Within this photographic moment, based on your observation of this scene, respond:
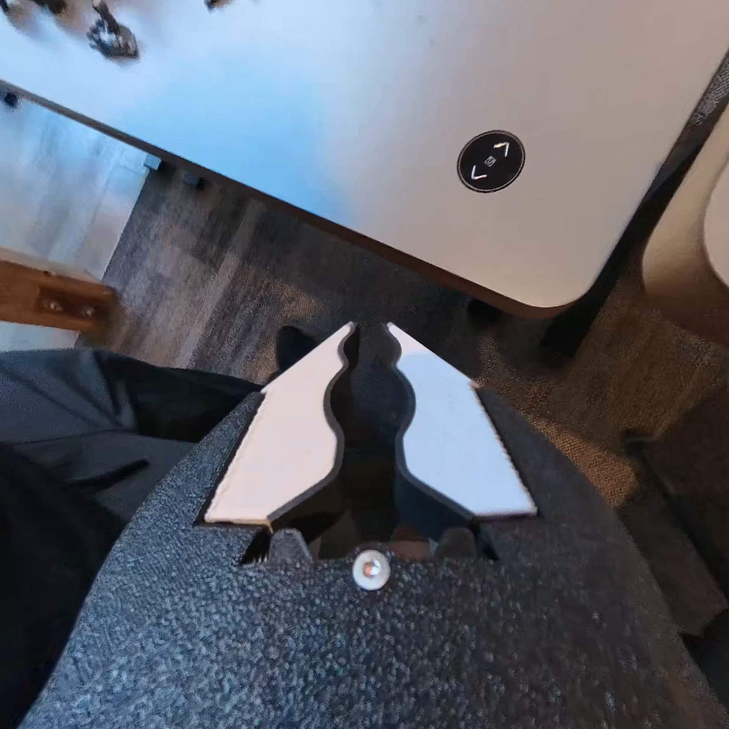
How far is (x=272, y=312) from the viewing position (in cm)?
101.3

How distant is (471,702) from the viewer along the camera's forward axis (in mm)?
39

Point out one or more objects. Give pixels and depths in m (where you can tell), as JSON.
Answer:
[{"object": "round black control button", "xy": [490, 161], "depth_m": 0.176}, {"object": "dark table leg", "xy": [575, 308]}]

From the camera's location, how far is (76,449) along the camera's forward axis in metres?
0.25

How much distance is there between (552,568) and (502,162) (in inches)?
7.55

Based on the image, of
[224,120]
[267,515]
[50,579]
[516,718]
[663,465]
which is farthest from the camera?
[663,465]

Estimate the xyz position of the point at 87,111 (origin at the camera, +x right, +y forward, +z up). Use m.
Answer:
(-0.235, 0.282, 0.215)

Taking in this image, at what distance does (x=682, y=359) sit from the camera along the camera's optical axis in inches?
26.67

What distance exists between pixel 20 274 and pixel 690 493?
179.3 centimetres

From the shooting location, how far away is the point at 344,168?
204mm

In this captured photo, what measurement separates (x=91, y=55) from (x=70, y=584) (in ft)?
1.32

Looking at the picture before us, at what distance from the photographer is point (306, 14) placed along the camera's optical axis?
0.717 feet

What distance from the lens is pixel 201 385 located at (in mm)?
375

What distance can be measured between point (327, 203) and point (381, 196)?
0.116ft

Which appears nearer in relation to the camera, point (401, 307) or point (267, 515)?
point (267, 515)

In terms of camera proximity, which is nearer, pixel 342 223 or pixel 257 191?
pixel 342 223

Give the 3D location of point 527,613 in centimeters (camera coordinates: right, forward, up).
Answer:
(2.3, 4.7, -3.6)

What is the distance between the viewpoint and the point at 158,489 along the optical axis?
0.07 m
